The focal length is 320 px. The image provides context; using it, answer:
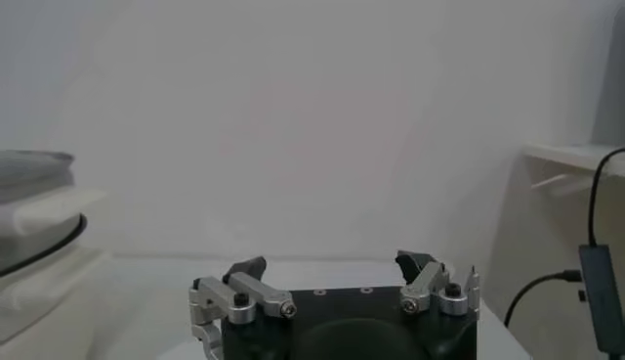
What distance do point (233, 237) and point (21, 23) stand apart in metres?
0.502

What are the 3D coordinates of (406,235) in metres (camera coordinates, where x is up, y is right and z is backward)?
(-0.096, 0.179, -0.629)

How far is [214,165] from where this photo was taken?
23.24 inches

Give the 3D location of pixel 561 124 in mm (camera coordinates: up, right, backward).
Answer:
(112, 451, -583)

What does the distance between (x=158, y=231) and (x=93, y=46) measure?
1.117 ft

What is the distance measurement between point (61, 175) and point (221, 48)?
32.9 centimetres

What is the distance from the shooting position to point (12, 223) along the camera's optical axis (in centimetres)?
24.5

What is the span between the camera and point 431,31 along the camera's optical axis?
54.1 centimetres

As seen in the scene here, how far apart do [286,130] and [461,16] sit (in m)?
0.353

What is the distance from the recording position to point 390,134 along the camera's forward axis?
1.911 feet

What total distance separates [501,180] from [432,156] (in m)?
0.146

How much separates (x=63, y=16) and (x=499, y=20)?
28.72 inches

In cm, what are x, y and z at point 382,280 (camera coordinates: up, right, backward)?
(-15.9, 11.4, -54.5)

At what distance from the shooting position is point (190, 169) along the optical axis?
1.940 ft

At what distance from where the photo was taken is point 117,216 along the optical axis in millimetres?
607

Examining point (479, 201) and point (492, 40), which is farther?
point (479, 201)

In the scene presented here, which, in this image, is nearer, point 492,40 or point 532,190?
point 492,40

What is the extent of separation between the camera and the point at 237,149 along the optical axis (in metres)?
0.584

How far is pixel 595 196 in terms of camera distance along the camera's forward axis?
401 millimetres

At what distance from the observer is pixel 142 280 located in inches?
21.11

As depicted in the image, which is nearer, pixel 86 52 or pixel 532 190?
pixel 86 52
